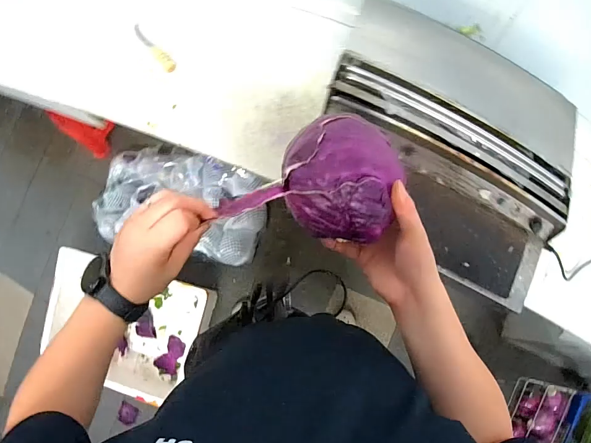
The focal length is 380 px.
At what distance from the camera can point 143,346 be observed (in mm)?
1365

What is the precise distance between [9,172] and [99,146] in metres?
0.610

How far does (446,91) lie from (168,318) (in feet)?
4.179

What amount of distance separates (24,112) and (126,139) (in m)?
0.749

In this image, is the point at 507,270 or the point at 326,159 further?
the point at 507,270

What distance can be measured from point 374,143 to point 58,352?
0.376 metres

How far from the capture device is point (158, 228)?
321 mm

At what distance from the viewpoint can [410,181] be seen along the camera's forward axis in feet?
2.078

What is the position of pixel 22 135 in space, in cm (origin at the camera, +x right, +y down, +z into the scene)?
(-145.3, -50.0, 163.2)

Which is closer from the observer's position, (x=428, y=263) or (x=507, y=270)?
(x=428, y=263)

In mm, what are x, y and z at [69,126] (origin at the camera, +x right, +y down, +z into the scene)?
(-1086, -491, 1581)

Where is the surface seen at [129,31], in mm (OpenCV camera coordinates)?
(-398, -490, 805)

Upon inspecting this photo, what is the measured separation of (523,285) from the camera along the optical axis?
24.64 inches

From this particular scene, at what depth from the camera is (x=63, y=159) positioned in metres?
1.610

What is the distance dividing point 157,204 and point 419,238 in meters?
0.254

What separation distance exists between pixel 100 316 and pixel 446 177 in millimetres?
575

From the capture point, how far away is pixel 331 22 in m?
0.831

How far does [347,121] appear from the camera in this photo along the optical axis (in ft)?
1.152

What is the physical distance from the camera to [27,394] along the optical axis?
29.7 cm

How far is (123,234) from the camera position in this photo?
0.337 metres
